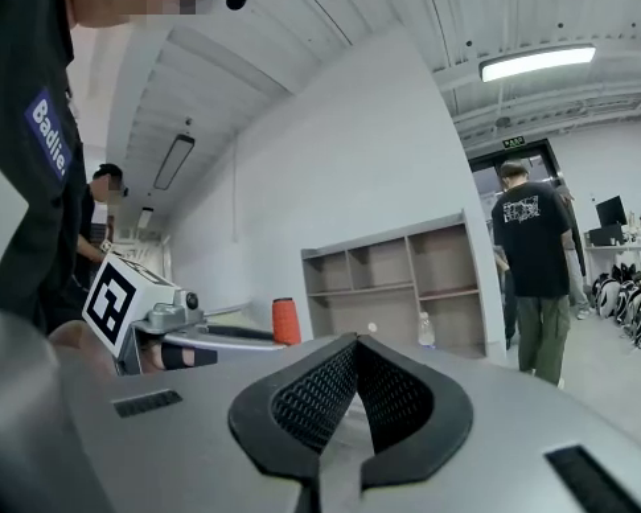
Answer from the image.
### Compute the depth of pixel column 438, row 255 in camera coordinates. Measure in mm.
Somewhere near 722 millimetres.

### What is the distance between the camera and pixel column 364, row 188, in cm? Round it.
93 centimetres, roughly.

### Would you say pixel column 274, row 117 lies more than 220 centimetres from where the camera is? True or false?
False

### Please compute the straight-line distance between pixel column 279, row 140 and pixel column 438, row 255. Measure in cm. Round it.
Straight line: 130 centimetres.

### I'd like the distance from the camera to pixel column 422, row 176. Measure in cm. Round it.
Pixel column 422, row 176 sits about 76 centimetres away.

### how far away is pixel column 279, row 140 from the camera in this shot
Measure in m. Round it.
Somewhere near 1.33 metres.

